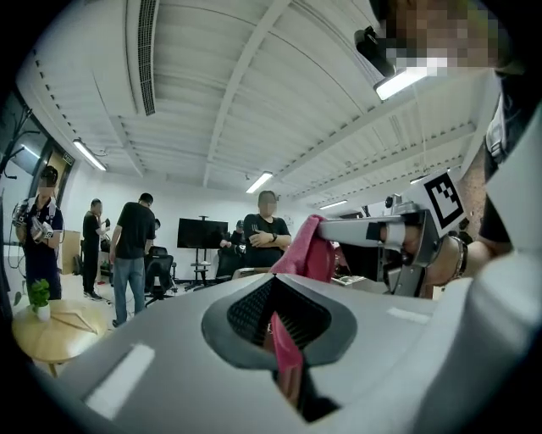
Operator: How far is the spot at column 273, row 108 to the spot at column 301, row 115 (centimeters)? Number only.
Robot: 49
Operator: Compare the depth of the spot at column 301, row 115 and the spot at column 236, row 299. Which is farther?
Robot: spot at column 301, row 115
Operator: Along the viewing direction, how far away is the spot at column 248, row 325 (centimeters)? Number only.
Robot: 7
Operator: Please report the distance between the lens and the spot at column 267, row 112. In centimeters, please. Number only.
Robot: 179
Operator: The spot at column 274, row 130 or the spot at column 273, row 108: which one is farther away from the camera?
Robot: spot at column 274, row 130
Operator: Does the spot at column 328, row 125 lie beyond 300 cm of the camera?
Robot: no
